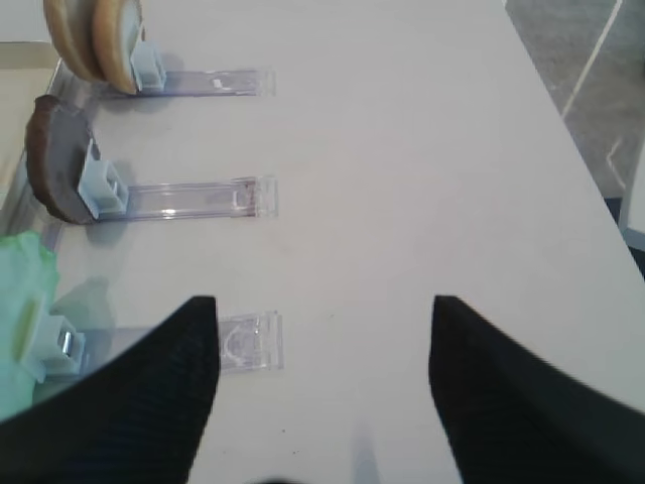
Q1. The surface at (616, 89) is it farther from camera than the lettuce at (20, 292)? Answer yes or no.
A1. Yes

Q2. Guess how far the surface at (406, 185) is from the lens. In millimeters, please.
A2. About 419 mm

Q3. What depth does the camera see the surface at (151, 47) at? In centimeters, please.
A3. About 45.5 cm

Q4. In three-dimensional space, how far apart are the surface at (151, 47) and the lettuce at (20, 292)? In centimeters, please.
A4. About 26.6 cm

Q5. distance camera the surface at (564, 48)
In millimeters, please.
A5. About 1860 mm

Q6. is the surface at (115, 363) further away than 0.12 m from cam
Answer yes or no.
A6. No

